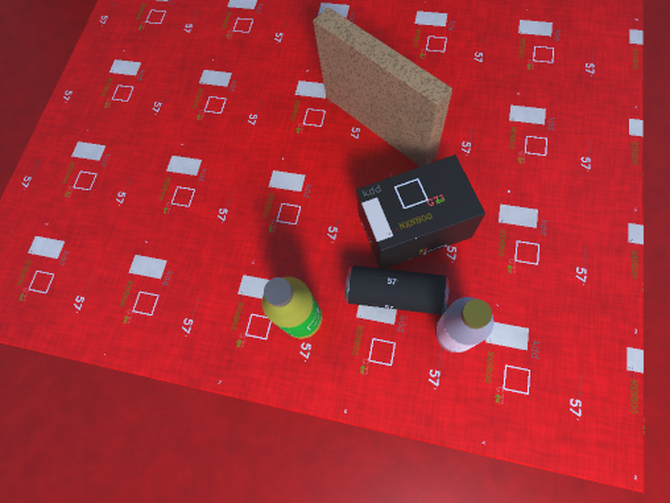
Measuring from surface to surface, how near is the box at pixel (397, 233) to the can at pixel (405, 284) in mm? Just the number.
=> 6
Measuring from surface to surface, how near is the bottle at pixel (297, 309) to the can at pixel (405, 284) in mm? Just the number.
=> 37
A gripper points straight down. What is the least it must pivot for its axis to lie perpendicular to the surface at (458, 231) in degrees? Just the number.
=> 90
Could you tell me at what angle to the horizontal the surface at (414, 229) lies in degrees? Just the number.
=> 1
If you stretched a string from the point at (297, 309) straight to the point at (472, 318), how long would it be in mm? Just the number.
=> 191
